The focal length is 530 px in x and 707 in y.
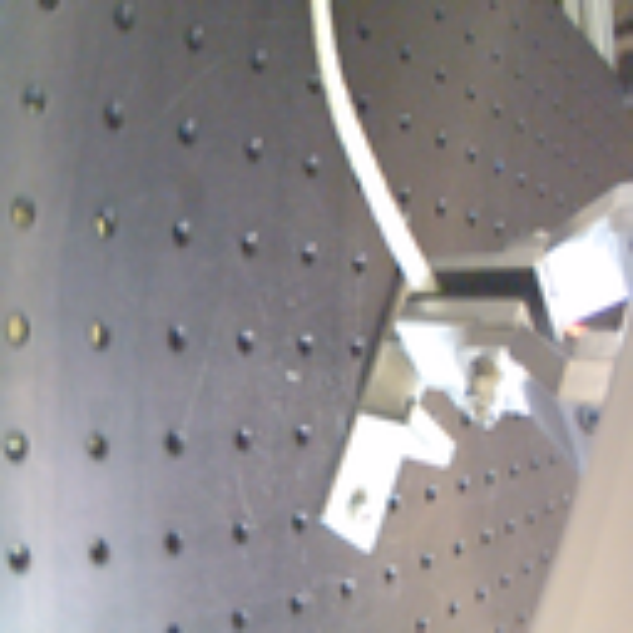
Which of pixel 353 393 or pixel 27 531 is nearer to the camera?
pixel 27 531

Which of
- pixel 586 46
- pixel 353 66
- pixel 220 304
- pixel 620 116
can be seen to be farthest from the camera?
pixel 620 116

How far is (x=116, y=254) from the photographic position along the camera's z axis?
0.147 meters

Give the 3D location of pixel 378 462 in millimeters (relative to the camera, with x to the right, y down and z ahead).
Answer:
(26, 42, 206)

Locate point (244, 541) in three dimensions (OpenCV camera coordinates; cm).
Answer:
(-2.3, 5.7, 17.4)

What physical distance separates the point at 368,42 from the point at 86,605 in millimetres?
188

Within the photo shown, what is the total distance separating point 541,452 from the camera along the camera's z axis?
295 millimetres

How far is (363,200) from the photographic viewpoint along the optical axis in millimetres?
204

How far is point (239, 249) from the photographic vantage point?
17.2 cm

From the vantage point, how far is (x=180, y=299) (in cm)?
16.0

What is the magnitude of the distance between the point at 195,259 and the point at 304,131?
0.056 m

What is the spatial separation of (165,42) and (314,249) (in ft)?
0.248

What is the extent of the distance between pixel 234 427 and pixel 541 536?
225 millimetres

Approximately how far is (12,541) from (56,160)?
8.2 cm

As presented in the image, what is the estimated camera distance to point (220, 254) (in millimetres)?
168

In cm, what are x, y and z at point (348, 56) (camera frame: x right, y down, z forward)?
(1.4, -7.9, 20.0)

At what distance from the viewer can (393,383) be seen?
8.20 inches

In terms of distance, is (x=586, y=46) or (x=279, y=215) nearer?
(x=279, y=215)

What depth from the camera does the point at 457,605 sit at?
248 mm

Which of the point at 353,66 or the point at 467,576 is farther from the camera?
the point at 467,576

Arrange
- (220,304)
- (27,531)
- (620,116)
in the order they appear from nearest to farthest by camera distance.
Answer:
(27,531) < (220,304) < (620,116)

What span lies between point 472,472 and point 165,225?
0.175 m

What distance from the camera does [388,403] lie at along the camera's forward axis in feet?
0.679
